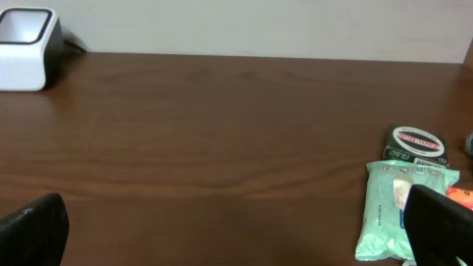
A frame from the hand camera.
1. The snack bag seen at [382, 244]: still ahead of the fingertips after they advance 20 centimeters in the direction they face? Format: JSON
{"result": false}
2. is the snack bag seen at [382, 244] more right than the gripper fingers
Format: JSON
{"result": true}
